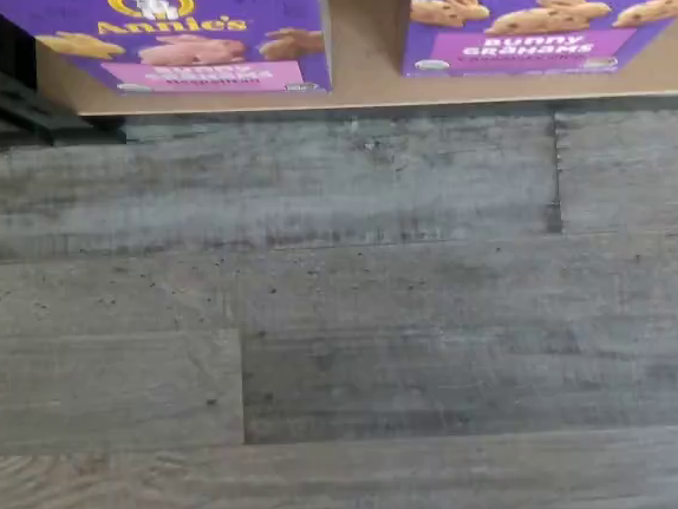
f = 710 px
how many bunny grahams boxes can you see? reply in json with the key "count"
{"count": 2}

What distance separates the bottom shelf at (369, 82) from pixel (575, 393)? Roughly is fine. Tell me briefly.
Around 266 millimeters.

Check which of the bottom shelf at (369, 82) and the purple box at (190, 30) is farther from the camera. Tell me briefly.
The bottom shelf is further away.

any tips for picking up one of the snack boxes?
grip it gently by its sides so the thin cardboard doesn't get crushed.

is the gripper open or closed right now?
can't tell, no clear view of it

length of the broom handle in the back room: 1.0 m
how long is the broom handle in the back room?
the broom handle is 1.0 m long.

